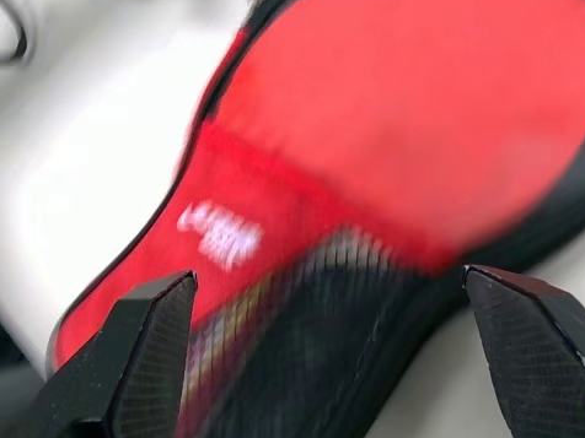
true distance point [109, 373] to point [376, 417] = 106mm
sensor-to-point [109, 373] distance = 63mm
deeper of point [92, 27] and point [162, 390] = point [92, 27]
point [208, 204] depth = 175mm
